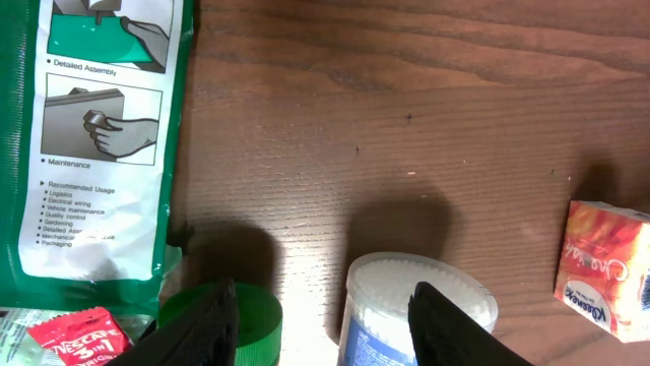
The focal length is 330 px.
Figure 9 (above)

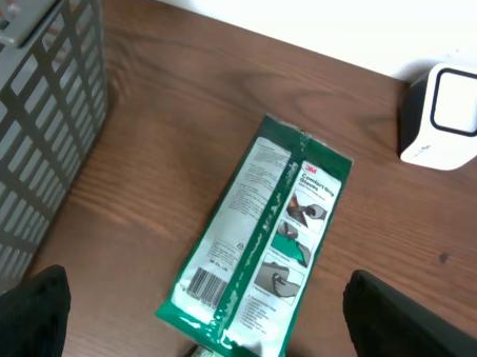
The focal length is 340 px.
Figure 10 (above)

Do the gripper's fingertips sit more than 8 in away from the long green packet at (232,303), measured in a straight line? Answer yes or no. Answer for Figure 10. yes
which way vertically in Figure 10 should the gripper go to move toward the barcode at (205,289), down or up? down
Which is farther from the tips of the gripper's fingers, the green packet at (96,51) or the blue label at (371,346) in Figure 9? green packet
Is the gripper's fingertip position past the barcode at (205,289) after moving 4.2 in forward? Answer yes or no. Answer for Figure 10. no
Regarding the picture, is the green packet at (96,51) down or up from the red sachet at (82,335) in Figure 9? up
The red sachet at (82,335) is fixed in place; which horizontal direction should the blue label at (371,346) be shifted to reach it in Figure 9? left
